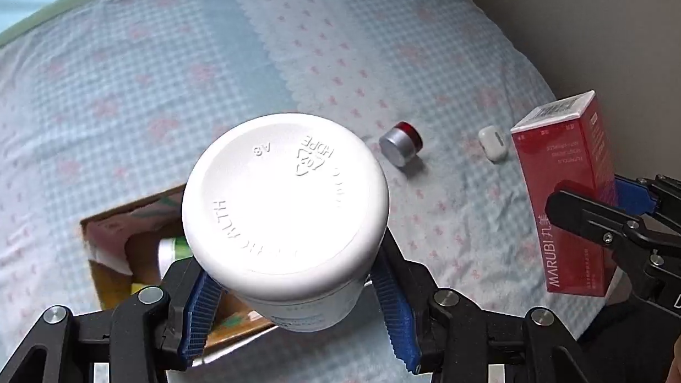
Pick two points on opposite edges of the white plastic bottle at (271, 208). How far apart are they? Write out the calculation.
Physical span ≈ 4.5 cm
Edges: (191, 173), (376, 255)
Span in pixels = √((376 - 191)² + (255 - 173)²) = 202 px
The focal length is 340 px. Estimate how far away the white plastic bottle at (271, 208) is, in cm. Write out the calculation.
Depth = focal length × physical span / span in pixels = 340 × 4.5 / 202 = 7.6 cm
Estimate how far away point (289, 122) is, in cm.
8.1
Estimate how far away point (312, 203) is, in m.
0.071
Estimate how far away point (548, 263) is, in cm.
14.5
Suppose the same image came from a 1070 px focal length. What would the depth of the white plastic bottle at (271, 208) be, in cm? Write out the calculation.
Depth = focal length × physical span / span in pixels = 1070 × 4.5 / 202 = 23.8 cm
